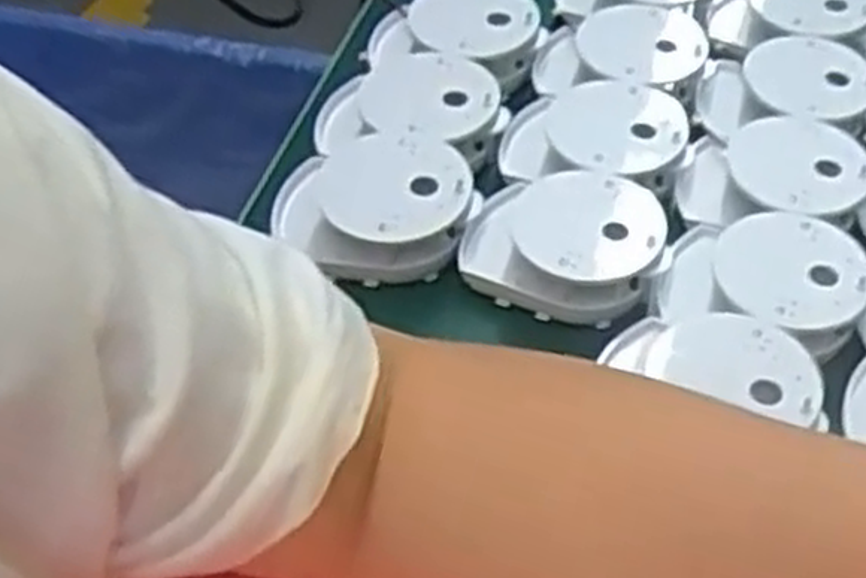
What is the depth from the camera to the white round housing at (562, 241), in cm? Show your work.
Opposite edges: (458, 250), (665, 250)
True size across the view: about 8.6 cm
Size in pixels = 665 - 458 = 207 px
Focal length: about 1170 px
Depth = focal length * true size / size in pixels = 1170 * 8.6 / 207 = 48.6 cm
